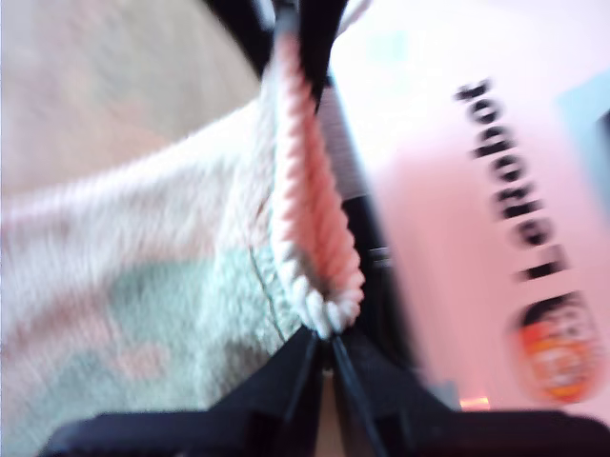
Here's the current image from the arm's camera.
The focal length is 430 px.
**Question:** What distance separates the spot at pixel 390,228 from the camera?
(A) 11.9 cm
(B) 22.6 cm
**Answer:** (B) 22.6 cm

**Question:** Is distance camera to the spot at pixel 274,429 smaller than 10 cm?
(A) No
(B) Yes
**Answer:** (B) Yes

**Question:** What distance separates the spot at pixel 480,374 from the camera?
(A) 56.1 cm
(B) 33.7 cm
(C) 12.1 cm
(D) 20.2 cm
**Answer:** (D) 20.2 cm

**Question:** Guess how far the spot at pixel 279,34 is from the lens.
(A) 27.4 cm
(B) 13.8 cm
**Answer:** (B) 13.8 cm

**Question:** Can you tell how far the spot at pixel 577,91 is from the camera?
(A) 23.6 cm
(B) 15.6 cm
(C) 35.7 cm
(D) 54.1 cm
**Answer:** (A) 23.6 cm

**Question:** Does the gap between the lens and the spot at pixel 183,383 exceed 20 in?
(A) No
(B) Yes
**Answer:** (A) No

